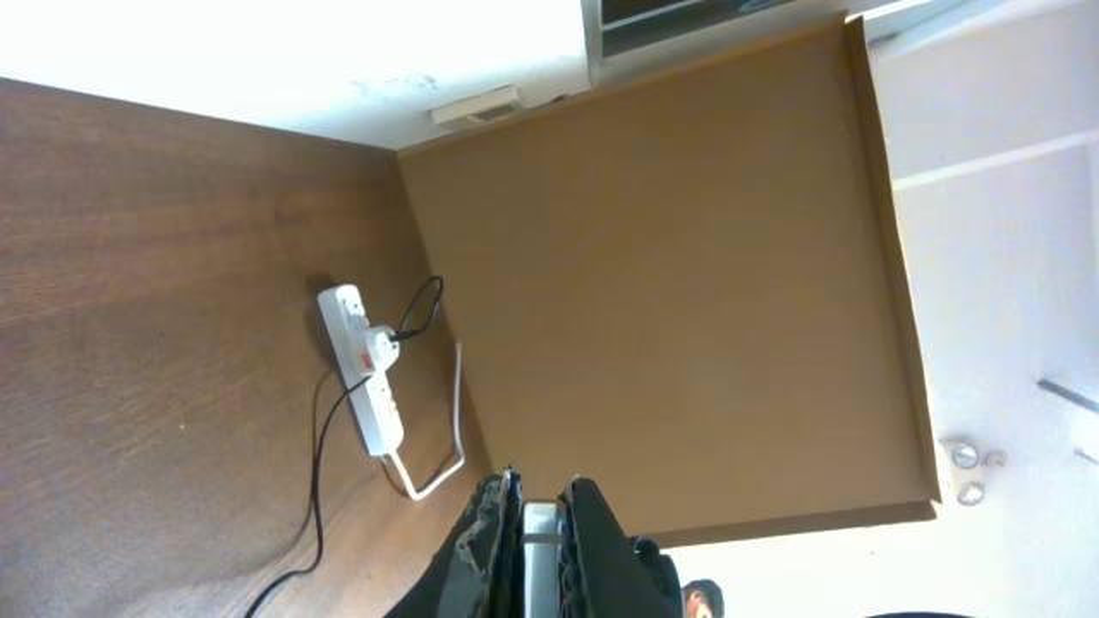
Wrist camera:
**Question:** What would you say the width of the brown board located at (x=658, y=222) is, in mm? Roughly is fine. Answer in a sentence.
**Answer:** The true width of the brown board located at (x=658, y=222) is 763 millimeters.

**Question:** How far away from the viewer does the brown board located at (x=658, y=222) sit, in mm? Roughly is fine. Answer in a sentence.
**Answer:** The range from the camera to the brown board located at (x=658, y=222) is 959 millimeters.

